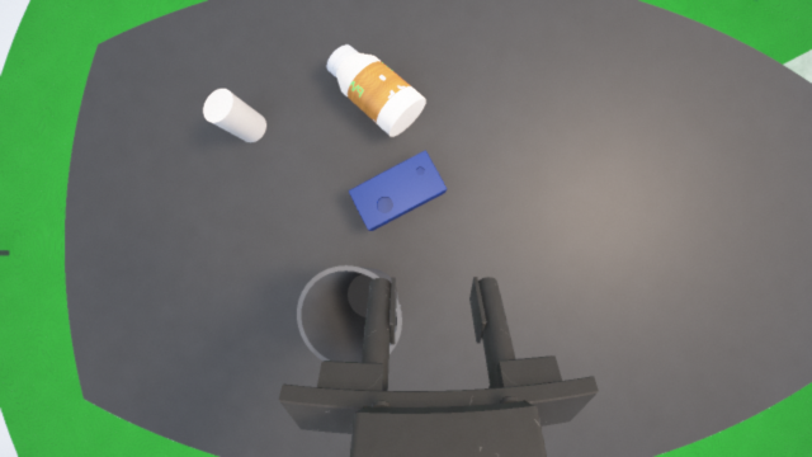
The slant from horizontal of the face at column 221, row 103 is 0 deg.
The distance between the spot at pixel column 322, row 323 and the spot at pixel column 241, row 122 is 18.1 cm.
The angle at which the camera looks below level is 87 deg.
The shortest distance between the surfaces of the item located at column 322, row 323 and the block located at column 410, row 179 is 3.0 cm.
